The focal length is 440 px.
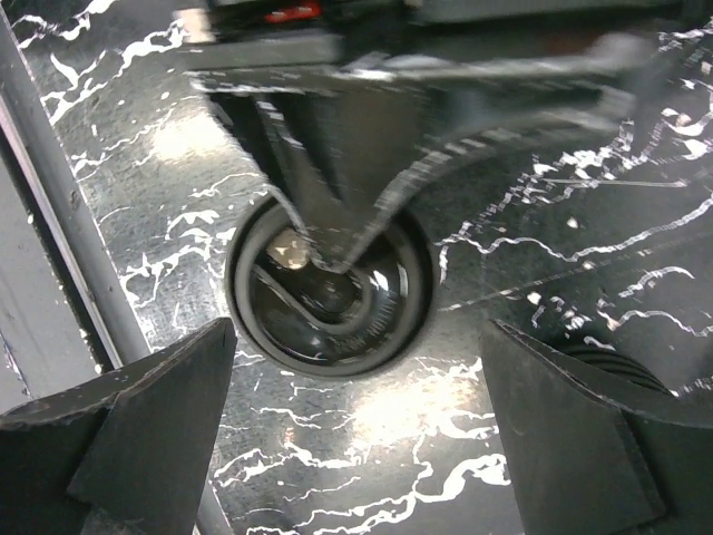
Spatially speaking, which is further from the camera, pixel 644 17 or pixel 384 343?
pixel 384 343

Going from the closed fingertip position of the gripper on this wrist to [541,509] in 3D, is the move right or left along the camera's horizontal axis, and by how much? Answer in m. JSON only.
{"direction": "right", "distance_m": 0.044}

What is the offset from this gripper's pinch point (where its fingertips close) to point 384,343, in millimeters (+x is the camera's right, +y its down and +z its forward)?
(11, 8, 18)

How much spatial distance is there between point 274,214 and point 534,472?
0.120 m

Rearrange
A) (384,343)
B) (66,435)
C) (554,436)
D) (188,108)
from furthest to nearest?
(188,108)
(384,343)
(554,436)
(66,435)

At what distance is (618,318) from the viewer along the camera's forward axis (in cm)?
26.0

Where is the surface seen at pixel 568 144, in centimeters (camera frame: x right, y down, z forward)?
(11.7, -7.2, 24.5)

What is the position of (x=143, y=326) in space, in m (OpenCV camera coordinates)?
(-0.152, 0.037, 0.302)

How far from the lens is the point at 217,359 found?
5.17 inches

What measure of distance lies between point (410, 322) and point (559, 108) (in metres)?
0.106

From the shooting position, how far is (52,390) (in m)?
0.319

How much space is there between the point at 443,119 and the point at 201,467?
0.354ft

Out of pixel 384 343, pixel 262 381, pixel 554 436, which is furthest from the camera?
pixel 262 381

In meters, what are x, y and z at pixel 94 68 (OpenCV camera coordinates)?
(-0.167, -0.128, 0.271)

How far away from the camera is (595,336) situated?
0.264 m

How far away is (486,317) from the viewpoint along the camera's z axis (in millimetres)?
270

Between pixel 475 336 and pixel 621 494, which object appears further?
pixel 475 336

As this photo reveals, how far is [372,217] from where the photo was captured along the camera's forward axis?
12.5 centimetres

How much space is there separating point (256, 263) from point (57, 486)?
109 mm

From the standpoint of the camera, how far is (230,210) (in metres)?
0.278

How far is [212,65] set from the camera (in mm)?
100

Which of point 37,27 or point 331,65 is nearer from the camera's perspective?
point 331,65

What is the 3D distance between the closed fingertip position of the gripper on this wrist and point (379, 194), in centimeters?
5.3

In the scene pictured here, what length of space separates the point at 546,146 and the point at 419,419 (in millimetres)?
187

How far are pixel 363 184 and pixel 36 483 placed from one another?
90 mm

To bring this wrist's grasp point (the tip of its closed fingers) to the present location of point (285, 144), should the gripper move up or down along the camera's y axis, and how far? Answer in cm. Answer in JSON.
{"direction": "up", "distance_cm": 5.6}

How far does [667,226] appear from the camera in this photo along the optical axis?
9.70 inches
